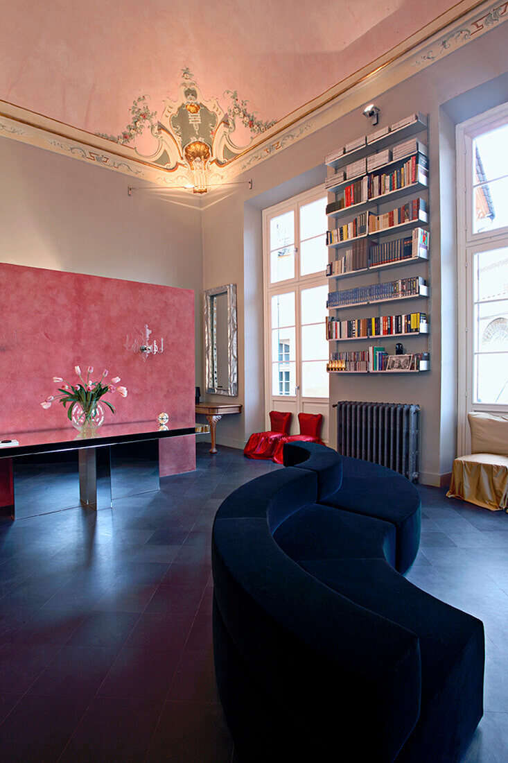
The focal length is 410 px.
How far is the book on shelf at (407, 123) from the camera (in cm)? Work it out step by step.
Edges: (389, 126), (426, 120)
True size ≈ 38.4 cm
Apparent size = √((426 − 389)² + (126 − 120)²) = 37 px
Depth = focal length × true size ÷ apparent size = 410 × 38.4 ÷ 37 = 425.5 cm
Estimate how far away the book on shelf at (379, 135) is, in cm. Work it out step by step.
Edges: (366, 141), (389, 129)
True size ≈ 28.6 cm
Apparent size = √((389 − 366)² + (141 − 129)²) = 26 px
Depth = focal length × true size ÷ apparent size = 410 × 28.6 ÷ 26 = 451.0 cm
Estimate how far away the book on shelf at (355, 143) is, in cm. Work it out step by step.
Edges: (343, 150), (366, 140)
True size ≈ 29.4 cm
Apparent size = √((366 − 343)² + (150 − 140)²) = 25 px
Depth = focal length × true size ÷ apparent size = 410 × 29.4 ÷ 25 = 482.2 cm
